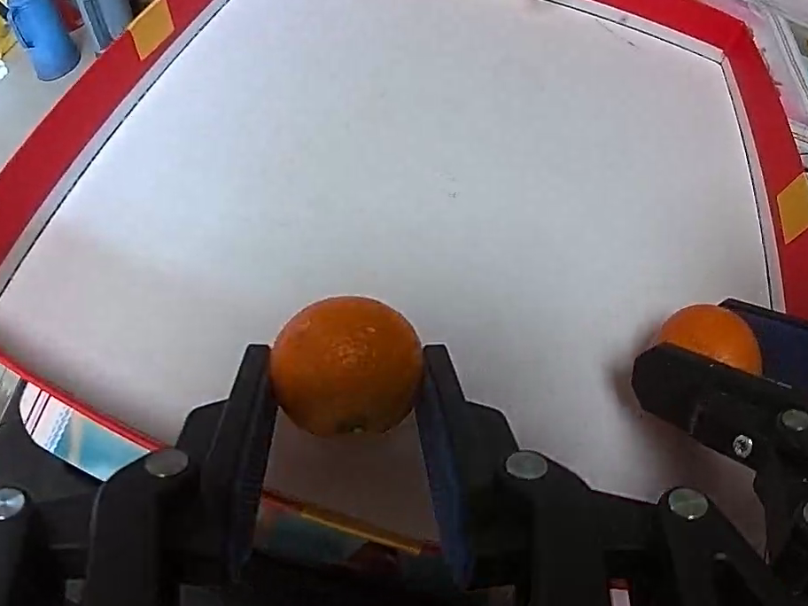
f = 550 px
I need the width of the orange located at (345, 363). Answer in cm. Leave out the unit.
3.1
